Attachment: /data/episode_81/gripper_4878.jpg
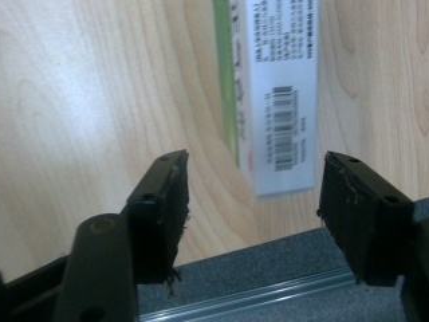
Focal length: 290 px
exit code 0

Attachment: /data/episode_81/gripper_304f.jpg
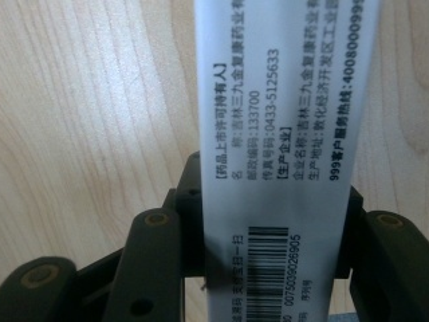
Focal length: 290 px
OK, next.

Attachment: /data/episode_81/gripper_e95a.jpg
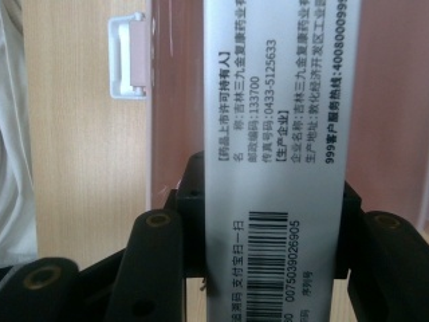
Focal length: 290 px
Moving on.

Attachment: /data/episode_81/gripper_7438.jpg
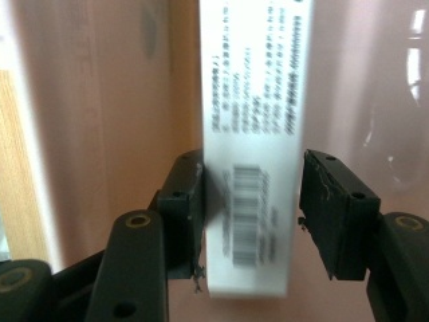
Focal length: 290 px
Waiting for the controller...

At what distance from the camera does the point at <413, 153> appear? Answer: around 175mm
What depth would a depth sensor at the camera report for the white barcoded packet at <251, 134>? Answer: around 95mm
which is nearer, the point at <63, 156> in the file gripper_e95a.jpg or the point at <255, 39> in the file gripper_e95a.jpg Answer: the point at <255, 39> in the file gripper_e95a.jpg
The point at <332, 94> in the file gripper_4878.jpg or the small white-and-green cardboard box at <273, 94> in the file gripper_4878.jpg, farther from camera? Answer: the point at <332, 94> in the file gripper_4878.jpg
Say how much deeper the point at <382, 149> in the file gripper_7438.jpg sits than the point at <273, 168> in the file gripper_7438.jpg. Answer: around 86mm
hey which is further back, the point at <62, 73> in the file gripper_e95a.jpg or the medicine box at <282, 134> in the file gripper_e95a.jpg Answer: the point at <62, 73> in the file gripper_e95a.jpg
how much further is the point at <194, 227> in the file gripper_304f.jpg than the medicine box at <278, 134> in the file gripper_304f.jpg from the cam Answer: around 20mm
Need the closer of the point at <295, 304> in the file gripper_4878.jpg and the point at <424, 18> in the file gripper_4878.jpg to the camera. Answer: the point at <424, 18> in the file gripper_4878.jpg
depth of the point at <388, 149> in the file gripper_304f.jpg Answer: around 149mm
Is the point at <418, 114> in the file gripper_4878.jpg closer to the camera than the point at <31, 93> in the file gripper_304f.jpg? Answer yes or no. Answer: no
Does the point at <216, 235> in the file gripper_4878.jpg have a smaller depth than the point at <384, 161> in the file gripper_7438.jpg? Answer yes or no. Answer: no
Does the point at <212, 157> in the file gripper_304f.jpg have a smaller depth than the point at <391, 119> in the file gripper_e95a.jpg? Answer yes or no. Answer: yes
